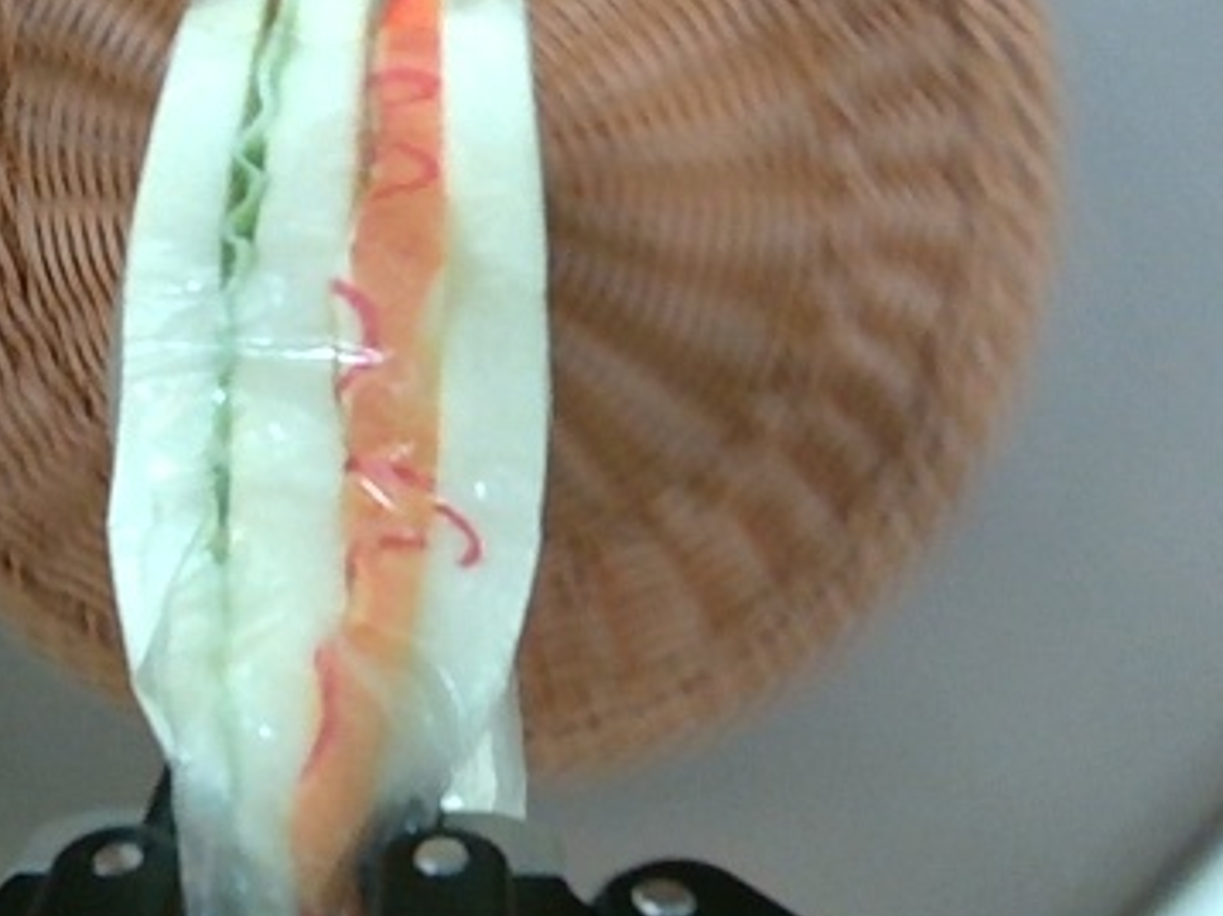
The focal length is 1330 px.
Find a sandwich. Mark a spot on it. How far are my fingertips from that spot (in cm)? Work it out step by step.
Where the fingertips would meet: pixel (321, 750), depth ≈ 16.3 cm
Sandwich: pixel (333, 514), depth ≈ 15.2 cm
Forward = object depth - fingertip depth = 15.2 - 16.3 = -1.1 cm
Right of the fingertips ≈ 0.2 cm
Down from the fingertips ≈ -3.1 cm
Straight-line distance = √(forward² + right² + down²) = √((-1.1)² + 0.2² + (-3.1)²) = 3.3 cm
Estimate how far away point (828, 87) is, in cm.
31.8
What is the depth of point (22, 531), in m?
0.349
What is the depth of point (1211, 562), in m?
0.350
